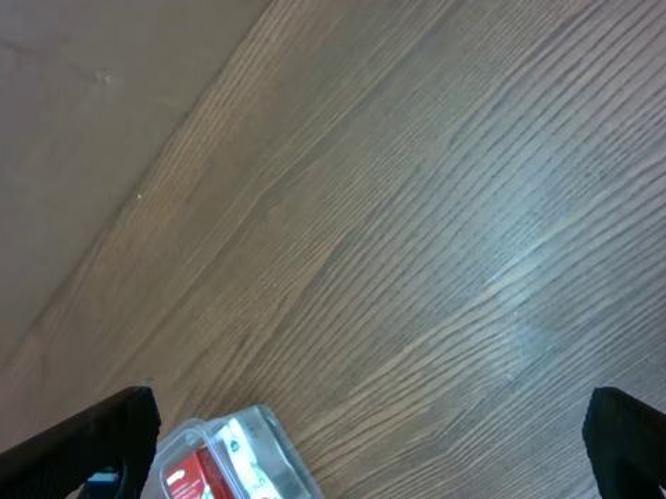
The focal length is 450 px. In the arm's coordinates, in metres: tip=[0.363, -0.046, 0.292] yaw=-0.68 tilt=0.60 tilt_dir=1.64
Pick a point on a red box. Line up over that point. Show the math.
Red box: at (194, 478)
Spot straight below the gripper: (523, 290)
Error right in the image ≈ -0.293 m
Error up in the image ≈ -0.192 m
Image right, in the arm's axes = (cos(yaw), sin(yaw)) = (cos(-0.68), sin(-0.68)) = (0.778, -0.629)
Image up, in the arm's axes = (-sin(yaw), cos(yaw)) = (0.629, 0.778)
Move = error right · image right + error up · image up = -0.293 · (0.778, -0.629) + (-0.192) · (0.629, 0.778) = (-0.349, 0.035) m
Target = tip + move = (0.363, -0.046) + (-0.349, 0.035) = (0.014, -0.011) m
Distance to move = √((-0.349)² + 0.035²) = 0.351 m
Lined up already (within 0.02 m)? 0.351 ≥ 0.02, so no
